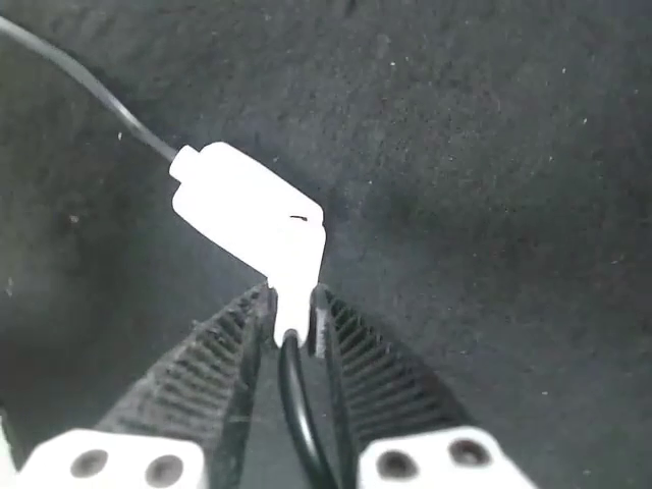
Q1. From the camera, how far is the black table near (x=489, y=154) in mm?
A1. approximately 170 millimeters

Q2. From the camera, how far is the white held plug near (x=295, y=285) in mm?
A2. approximately 135 millimeters

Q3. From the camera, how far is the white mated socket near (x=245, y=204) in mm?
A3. approximately 160 millimeters

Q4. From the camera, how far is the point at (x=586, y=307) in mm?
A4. approximately 183 millimeters

